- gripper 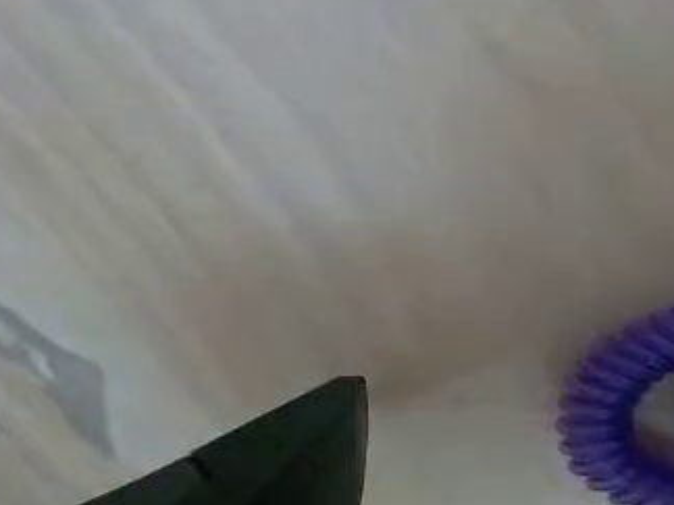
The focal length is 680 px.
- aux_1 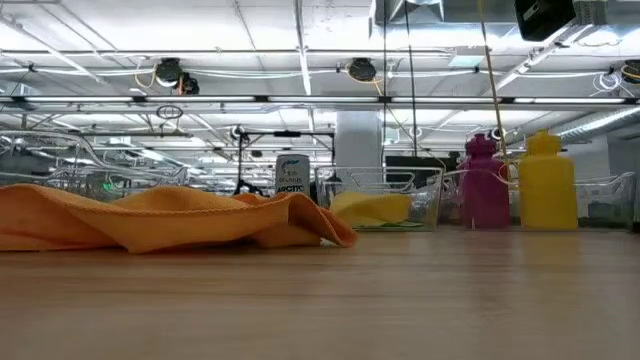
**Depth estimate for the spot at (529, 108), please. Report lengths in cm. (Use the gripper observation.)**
7.9 centimetres

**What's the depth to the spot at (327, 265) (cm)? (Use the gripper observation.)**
8.9 centimetres

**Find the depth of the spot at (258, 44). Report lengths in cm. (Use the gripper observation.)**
8.5 centimetres

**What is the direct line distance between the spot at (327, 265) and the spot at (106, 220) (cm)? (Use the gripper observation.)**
2.9 centimetres

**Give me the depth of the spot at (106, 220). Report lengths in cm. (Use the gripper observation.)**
9.4 centimetres

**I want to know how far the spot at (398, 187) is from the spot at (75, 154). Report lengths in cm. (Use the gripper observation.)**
4.1 centimetres

